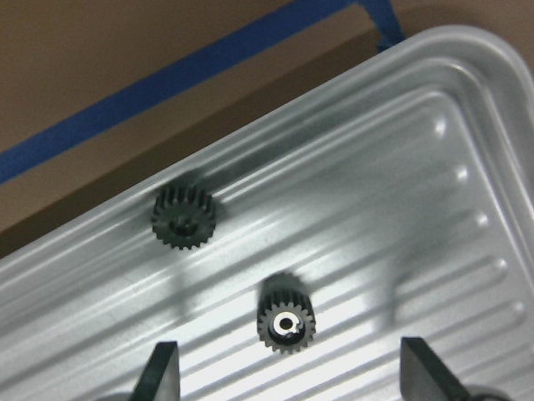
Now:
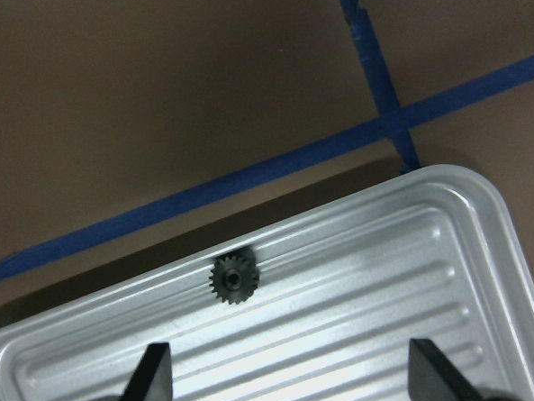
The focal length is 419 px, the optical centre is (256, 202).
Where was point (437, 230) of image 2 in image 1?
[441, 120]
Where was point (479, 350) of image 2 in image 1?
[502, 264]
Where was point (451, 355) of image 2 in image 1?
[468, 274]
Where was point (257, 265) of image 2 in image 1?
[215, 195]
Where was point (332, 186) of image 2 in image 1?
[301, 79]
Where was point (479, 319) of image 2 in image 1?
[500, 227]
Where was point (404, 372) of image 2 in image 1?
[413, 301]
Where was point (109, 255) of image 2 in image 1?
[32, 204]
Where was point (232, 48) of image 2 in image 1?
out of view
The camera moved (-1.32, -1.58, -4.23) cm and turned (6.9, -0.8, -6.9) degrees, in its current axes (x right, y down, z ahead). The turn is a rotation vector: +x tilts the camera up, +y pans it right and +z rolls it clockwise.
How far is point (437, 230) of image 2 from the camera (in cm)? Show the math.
Match in image 1: (441, 120)
Lens distortion: small
Without the rotation = (441, 120) rotated by (-6.9, 0.8, 6.9) degrees = (451, 194)
Disparity in y = 194 − 230 = -36 px
Pixels from centre = 194 − 202 = -8 px
Depth = (focal length × move down − pixels from centre × move ahead) ÷ disparity = (419 × (-1.58) − (-8) × (-4.23)) ÷ (-36) = (-662.02 − 33.84) ÷ (-36) = -695.86 ÷ (-36) = 19.3 cm
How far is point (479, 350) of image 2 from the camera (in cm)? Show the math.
Match in image 1: (502, 264)
Lens distortion: small
Without the rotation = (502, 264) rotated by (-6.9, 0.8, 6.9) degrees = (505, 348)
Disparity in x = 505 − 479 = 26 px
Pixels from centre = 505 − 256 = 249 px
Depth = (focal length × move right − pixels from centre × move ahead) ÷ disparity = (419 × (-1.32) − 249 × (-4.23)) ÷ 26 = (-553.08 − (-1053.27)) ÷ 26 = 500.19 ÷ 26 = 19.2 cm
